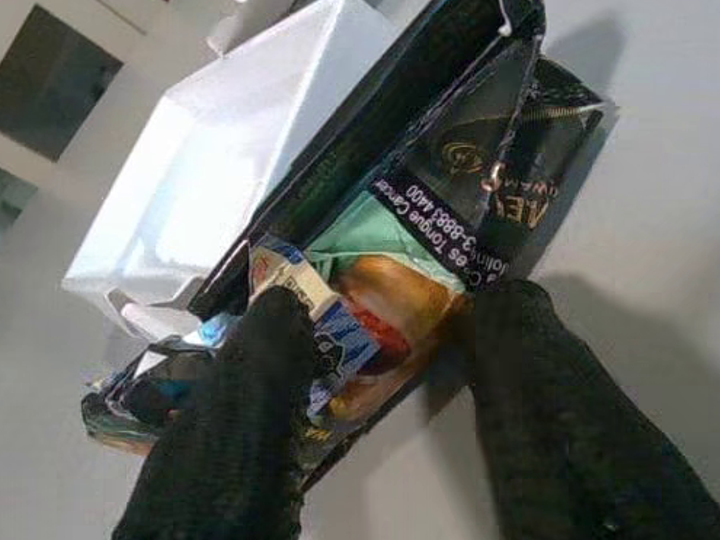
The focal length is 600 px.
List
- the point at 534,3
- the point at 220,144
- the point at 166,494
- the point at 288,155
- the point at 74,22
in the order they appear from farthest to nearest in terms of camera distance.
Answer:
1. the point at 74,22
2. the point at 220,144
3. the point at 288,155
4. the point at 534,3
5. the point at 166,494

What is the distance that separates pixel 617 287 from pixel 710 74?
3.9 cm

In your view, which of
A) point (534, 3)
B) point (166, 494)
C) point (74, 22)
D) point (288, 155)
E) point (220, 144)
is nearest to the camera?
point (166, 494)

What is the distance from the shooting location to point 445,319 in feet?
0.34

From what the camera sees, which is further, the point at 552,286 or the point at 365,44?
the point at 365,44

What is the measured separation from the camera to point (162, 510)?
2.35 inches

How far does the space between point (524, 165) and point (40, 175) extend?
1.08 metres

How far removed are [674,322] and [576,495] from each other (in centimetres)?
3.3

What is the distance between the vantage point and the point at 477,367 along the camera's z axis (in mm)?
88

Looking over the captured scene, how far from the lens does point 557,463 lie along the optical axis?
6.6 cm

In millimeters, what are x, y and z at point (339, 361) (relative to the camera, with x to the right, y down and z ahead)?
(-4, 16, 102)

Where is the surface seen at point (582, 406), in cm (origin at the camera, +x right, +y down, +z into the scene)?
(2.6, 1.6, 6.9)

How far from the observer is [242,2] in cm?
19.3

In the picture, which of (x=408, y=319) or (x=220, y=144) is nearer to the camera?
(x=408, y=319)

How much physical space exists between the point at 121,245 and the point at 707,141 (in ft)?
0.73

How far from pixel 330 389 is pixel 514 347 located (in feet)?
0.12

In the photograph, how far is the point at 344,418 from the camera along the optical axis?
10.8 centimetres

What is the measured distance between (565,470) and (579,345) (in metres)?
0.02

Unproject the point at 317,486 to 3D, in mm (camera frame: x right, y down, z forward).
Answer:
(-9, 45, 122)

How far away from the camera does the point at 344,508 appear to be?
0.374 feet

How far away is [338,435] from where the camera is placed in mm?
112

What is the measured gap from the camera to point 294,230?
0.12 m

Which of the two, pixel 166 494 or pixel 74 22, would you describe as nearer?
pixel 166 494
